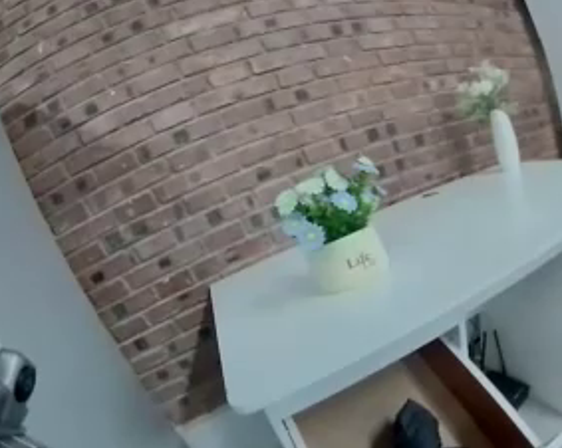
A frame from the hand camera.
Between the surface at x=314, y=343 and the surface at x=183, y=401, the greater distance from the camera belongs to the surface at x=183, y=401.
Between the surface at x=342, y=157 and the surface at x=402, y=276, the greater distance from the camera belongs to the surface at x=342, y=157.
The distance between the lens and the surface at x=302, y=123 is ninety-one centimetres.
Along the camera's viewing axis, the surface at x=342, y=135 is ninety-five centimetres out.
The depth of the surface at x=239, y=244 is eighty-six centimetres.
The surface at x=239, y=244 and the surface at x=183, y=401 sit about fifty-three centimetres from each other.
